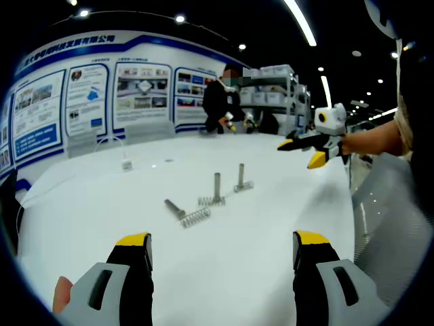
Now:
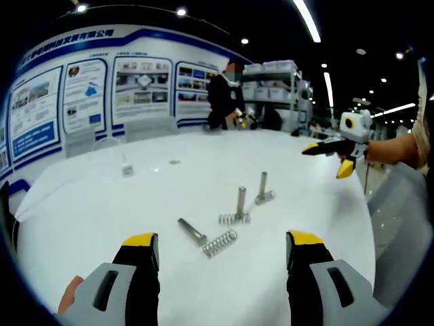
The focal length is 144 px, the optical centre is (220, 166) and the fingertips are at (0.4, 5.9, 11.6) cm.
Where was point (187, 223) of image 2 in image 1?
[171, 203]
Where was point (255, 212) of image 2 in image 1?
[233, 198]
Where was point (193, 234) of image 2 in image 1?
[175, 211]
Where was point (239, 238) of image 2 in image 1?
[213, 216]
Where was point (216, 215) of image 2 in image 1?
[197, 198]
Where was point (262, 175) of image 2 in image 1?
[240, 166]
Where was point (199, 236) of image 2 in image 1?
[179, 212]
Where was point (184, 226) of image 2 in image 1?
[169, 205]
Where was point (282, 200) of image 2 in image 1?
[260, 190]
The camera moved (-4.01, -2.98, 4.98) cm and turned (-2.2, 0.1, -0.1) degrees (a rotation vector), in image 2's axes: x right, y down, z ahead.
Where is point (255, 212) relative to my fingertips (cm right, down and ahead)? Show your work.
In image 1: (233, 198)
Lens distortion: too large to triangulate
Estimated depth ≈ 24.8 cm
Right of the camera ≈ 6.6 cm
Down from the camera ≈ 8.4 cm
From the fingertips = (right, down, depth) - fingertips = (6.6, 8.4, 24.8) - (0.4, 5.9, 11.6) = (6.2, 2.5, 13.2) cm
Between the fingers? no
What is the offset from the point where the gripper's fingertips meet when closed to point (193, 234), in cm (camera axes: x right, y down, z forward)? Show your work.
In image 1: (175, 211)
Lens distortion: too large to triangulate
Estimated depth ≈ 18.0 cm
Right of the camera ≈ -3.6 cm
Down from the camera ≈ 9.3 cm
From the fingertips = (right, down, depth) - fingertips = (-3.6, 9.3, 18.0) - (0.4, 5.9, 11.6) = (-4.0, 3.4, 6.4) cm
Between the fingers? no
